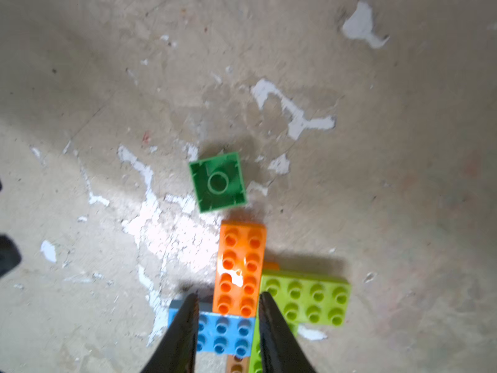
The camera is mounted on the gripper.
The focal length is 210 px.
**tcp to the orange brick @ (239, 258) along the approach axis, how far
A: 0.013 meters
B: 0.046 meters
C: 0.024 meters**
B: 0.046 meters

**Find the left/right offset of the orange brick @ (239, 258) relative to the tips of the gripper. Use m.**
0.008 meters right

